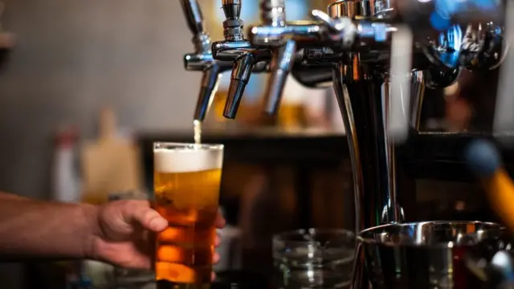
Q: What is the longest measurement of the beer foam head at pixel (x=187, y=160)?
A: 0.08 m
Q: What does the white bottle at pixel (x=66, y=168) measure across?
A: 0.07 m
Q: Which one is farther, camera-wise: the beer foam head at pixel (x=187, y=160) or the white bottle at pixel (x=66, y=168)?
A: the white bottle
